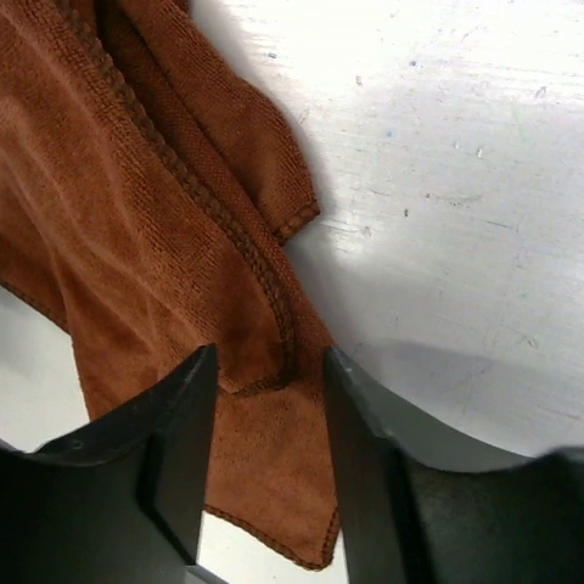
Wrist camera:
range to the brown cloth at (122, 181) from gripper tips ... 71 millimeters
